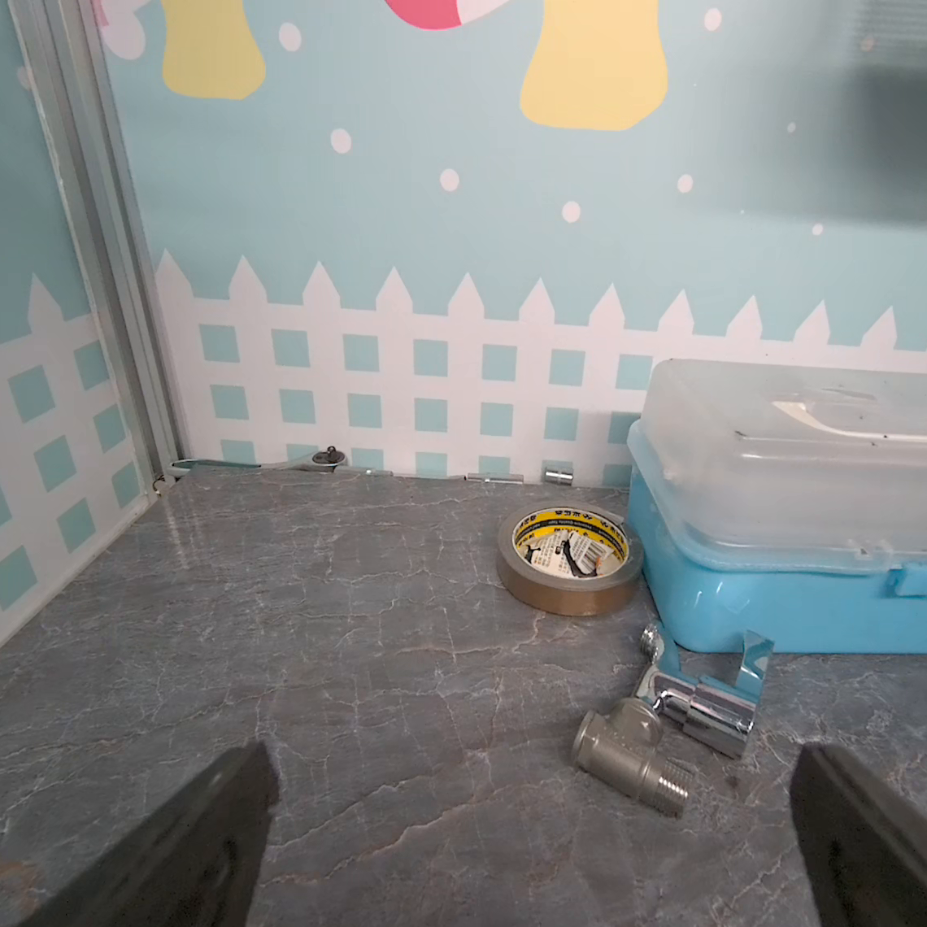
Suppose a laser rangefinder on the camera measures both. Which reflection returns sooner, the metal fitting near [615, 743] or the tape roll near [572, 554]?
the metal fitting

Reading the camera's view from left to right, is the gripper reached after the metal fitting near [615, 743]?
no

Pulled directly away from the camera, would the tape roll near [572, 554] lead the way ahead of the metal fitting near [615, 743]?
yes

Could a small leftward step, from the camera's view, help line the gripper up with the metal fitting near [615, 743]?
no

